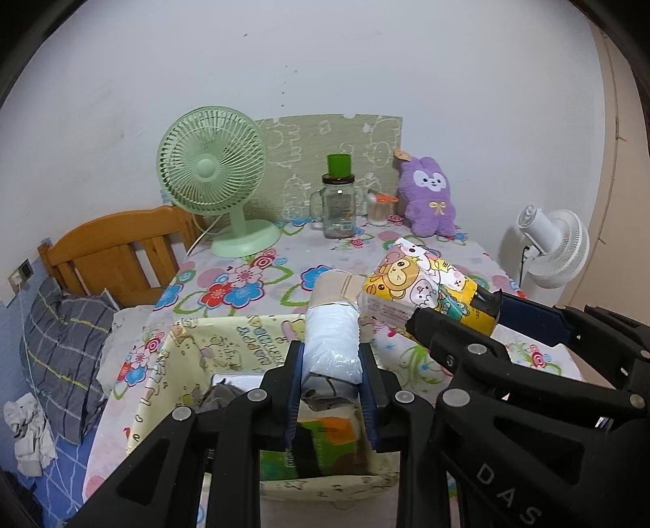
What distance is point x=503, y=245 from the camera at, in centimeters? It's about 76.9cm away.
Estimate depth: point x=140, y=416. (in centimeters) I'd estimate 13.7cm.
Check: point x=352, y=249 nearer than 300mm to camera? nope
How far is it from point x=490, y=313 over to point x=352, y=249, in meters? Just about 0.424m.
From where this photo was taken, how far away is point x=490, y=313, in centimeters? It's roughly 10.9cm from the lens.
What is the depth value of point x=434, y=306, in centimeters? Point x=434, y=306 sits about 11.5cm away.
